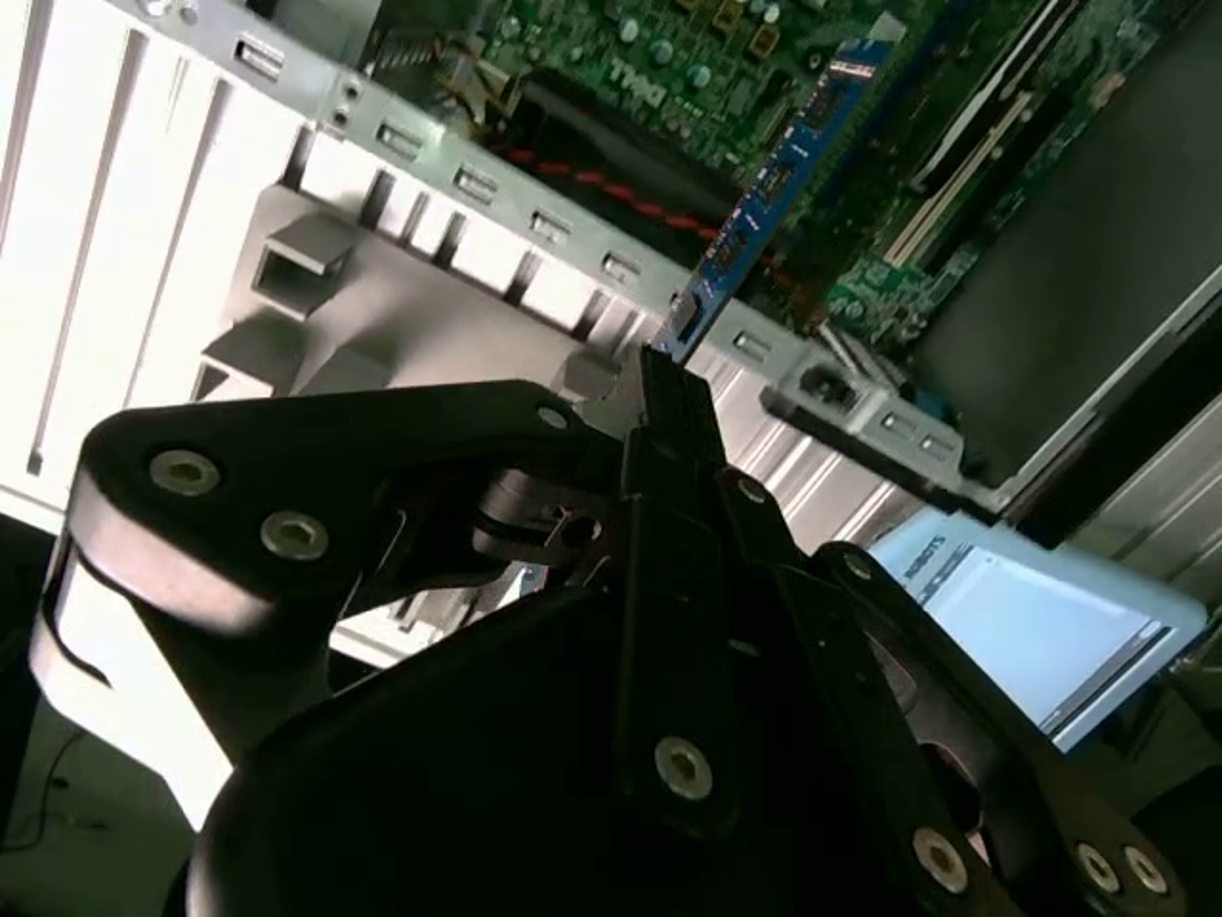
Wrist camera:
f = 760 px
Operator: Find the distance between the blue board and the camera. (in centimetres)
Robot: 16.7
